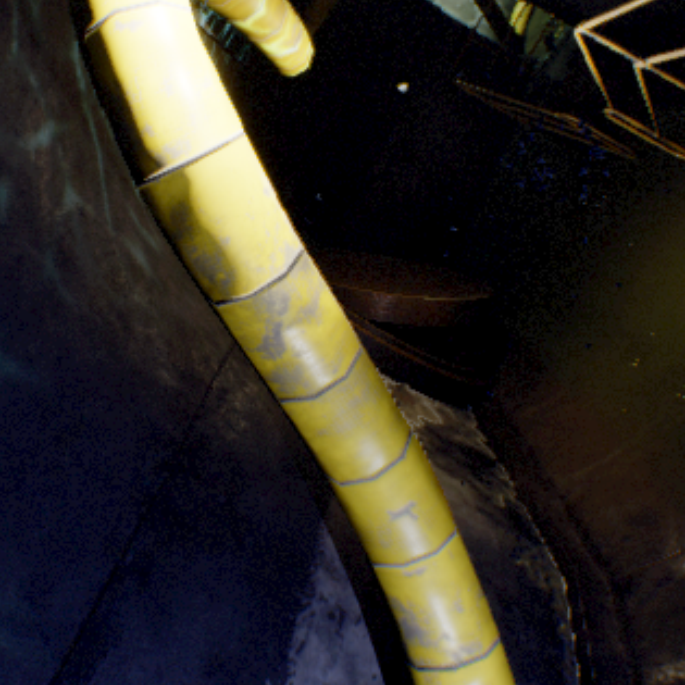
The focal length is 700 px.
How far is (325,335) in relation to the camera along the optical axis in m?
2.60

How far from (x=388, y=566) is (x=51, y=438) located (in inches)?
62.1

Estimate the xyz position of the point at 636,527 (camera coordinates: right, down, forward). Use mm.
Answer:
(1860, 1157, 5124)

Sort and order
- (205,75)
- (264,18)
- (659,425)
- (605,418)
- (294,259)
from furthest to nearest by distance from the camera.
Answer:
(605,418) > (659,425) > (264,18) > (294,259) > (205,75)

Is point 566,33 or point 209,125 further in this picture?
point 566,33

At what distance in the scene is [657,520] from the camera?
5.07m

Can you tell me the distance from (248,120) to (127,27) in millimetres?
8991

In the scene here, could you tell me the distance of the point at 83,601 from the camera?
3.07m

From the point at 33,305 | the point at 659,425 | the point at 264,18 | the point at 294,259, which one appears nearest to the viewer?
the point at 294,259

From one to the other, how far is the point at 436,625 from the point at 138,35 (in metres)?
2.56

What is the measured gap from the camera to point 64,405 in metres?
3.19

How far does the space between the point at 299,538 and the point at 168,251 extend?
1980mm

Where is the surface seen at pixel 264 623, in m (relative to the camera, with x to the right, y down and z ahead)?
(-0.40, 1.31, 3.50)

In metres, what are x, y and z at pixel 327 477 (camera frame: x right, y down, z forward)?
(-0.09, 0.55, 3.06)

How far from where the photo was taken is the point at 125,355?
3617 millimetres

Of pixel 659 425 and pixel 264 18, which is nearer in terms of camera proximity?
pixel 264 18

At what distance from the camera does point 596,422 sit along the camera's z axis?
6.36m

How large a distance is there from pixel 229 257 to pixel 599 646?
336cm

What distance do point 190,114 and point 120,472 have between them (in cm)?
191

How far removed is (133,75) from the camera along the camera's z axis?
208cm

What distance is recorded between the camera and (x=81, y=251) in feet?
11.4

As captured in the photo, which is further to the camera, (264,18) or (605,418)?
(605,418)

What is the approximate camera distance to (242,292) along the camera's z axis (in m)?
2.40
